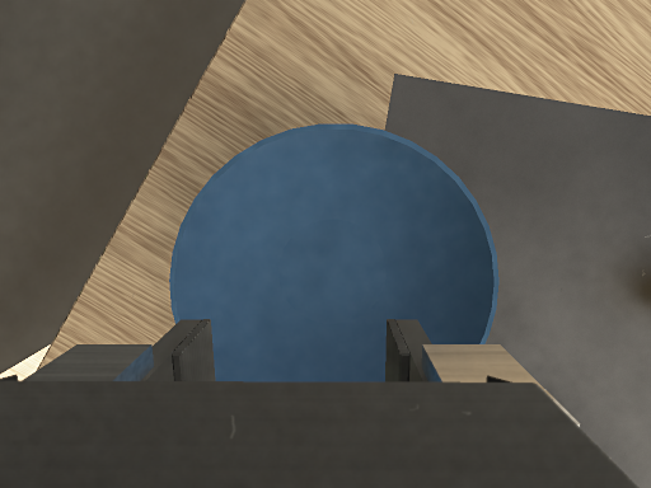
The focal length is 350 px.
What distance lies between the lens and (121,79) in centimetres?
33.8

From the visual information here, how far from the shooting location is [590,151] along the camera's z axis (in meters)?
0.251

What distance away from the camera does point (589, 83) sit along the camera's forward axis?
24.3 cm

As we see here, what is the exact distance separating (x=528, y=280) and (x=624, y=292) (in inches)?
3.04

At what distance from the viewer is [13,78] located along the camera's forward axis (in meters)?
0.241

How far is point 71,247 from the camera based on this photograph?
17.11 inches

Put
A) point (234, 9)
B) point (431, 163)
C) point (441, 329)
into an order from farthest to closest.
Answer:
point (234, 9) > point (441, 329) > point (431, 163)

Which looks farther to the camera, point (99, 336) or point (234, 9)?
point (234, 9)

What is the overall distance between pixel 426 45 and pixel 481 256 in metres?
0.148

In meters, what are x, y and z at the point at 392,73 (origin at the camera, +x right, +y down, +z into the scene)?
(0.046, -0.118, 0.241)

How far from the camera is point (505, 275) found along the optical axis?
26.7 cm

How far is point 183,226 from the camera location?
202 millimetres

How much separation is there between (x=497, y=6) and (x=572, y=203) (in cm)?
14.8

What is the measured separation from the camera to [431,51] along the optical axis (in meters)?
0.239

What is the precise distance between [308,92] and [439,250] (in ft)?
0.469

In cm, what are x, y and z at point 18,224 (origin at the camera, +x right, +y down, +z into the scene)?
(-28.8, -1.9, 32.7)

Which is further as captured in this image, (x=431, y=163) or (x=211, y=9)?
(x=211, y=9)

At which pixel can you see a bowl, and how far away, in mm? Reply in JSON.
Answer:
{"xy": [331, 256], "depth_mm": 259}
